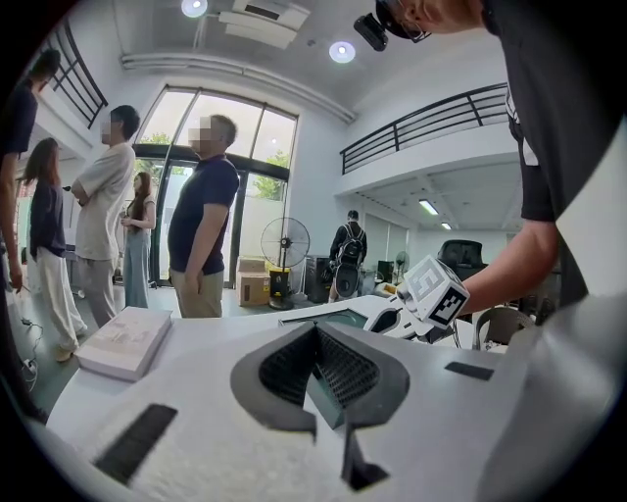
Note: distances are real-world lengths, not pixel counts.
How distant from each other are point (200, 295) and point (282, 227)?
2.161m

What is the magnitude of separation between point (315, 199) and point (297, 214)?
65.0 cm

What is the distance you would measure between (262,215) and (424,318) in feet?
11.169

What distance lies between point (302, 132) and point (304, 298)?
398.8cm

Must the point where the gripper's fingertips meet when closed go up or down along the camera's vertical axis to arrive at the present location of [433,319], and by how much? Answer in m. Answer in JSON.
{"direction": "down", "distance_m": 0.042}

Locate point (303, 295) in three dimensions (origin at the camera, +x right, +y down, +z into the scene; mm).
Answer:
(-216, 930, 2866)

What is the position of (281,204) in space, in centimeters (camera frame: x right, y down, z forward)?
(-77.3, -107.1, 339.8)

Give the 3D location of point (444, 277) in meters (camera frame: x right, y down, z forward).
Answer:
(0.174, 0.038, 0.157)

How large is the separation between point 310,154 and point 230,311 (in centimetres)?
381.3

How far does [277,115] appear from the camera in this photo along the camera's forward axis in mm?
3083

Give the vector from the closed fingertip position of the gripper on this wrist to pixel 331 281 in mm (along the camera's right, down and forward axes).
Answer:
(352, 618, 2855)

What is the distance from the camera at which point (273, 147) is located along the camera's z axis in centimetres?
313.7

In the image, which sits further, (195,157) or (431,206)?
(431,206)

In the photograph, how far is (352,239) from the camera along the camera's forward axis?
2192 millimetres

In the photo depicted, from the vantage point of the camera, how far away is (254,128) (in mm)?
2809

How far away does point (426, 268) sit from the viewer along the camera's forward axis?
197mm

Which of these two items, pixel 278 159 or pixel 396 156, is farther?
pixel 278 159

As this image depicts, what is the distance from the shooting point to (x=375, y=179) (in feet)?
9.103

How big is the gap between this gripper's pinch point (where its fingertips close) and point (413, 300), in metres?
0.186

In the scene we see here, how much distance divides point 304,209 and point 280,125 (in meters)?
2.432

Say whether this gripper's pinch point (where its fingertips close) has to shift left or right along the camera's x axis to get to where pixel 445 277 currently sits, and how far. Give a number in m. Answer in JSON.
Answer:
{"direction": "right", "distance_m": 0.166}

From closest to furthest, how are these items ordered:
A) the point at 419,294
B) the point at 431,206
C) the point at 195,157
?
the point at 419,294
the point at 195,157
the point at 431,206

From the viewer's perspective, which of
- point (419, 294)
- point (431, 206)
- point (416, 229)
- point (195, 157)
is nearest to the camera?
point (419, 294)

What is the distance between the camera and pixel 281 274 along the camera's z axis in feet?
9.006

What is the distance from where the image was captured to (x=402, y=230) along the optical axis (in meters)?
6.007

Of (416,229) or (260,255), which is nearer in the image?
(260,255)

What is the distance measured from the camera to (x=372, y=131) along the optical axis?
2.985 metres
